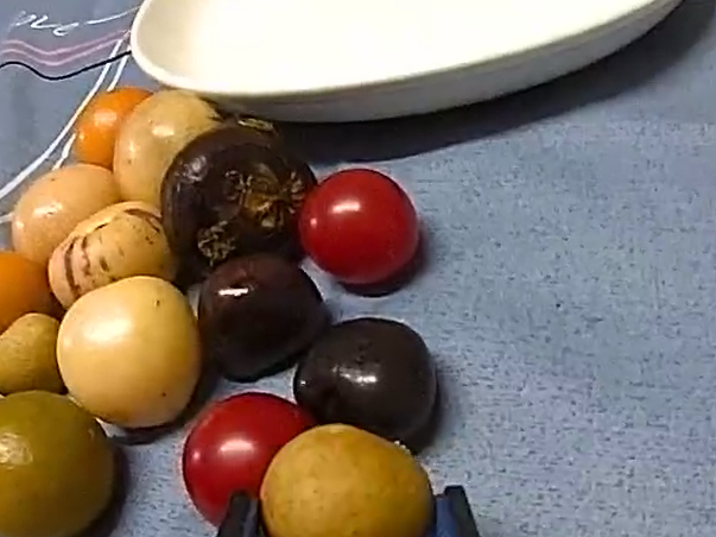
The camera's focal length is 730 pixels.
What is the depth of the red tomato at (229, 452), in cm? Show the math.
Real span ~ 2.9 cm
Edges: (191, 500), (277, 394)
Span in the image = sqrt((277 - 191)**2 + (500 - 394)**2) = 136 px
Depth = focal length * real span / span in the image = 730 * 2.9 / 136 = 15.6 cm
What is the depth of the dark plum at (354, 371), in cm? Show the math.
Real span ~ 3.1 cm
Edges: (303, 357), (439, 394)
Span in the image = sqrt((439 - 303)**2 + (394 - 357)**2) = 141 px
Depth = focal length * real span / span in the image = 730 * 3.1 / 141 = 16.0 cm
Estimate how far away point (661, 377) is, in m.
0.150
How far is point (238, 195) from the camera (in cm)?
19.8
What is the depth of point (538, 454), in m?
0.149
